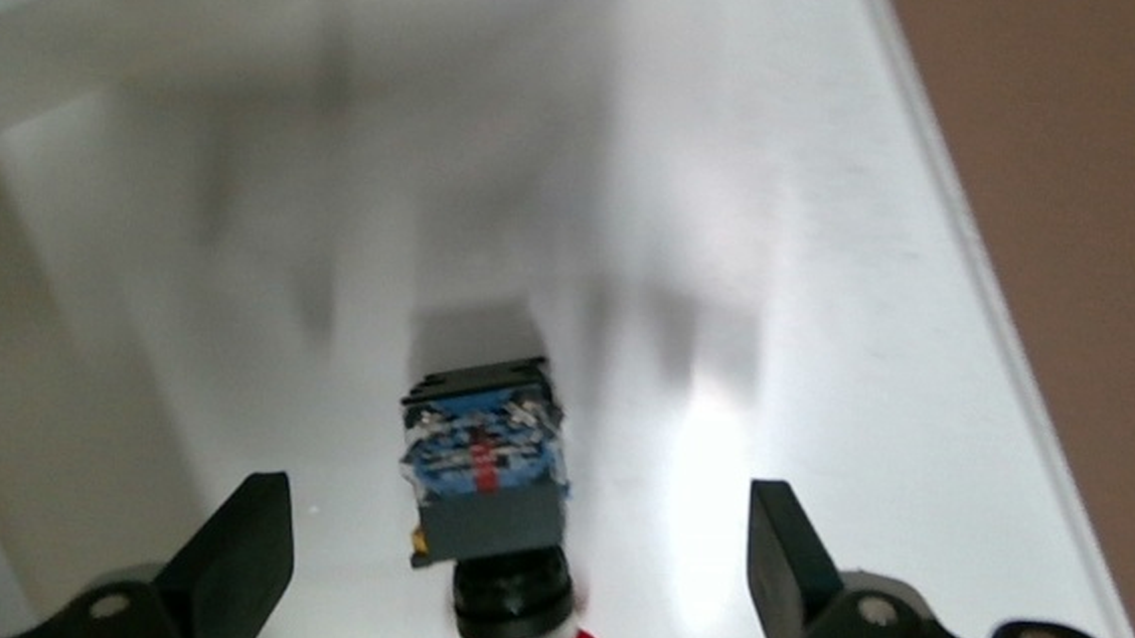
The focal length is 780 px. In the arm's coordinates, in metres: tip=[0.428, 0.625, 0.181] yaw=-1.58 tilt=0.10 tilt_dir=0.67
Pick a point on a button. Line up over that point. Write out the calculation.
Button: pixel (518, 540)
Going straight down, the gripper lands at: (540, 451)
Error right in the picture ≈ -0.006 m
Error up in the picture ≈ -0.022 m
Picture right, in the arm's axes = (cos(yaw), sin(yaw)) = (cos(-1.58), sin(-1.58)) = (-0.009, -1.000)
Picture up, in the arm's axes = (-sin(yaw), cos(yaw)) = (1.000, -0.009)
Move = error right × picture right + error up × picture up = -0.006 × (-0.009, -1.000) + (-0.022) × (1.000, -0.009) = (-0.022, 0.006) m
Target = tip + move = (0.428, 0.625) + (-0.022, 0.006) = (0.406, 0.631) m
Length of the move = √((-0.022)² + 0.006²) = 0.023 m
Lined up to begin with (within 0.02 m)? 0.023 ≥ 0.02, so no
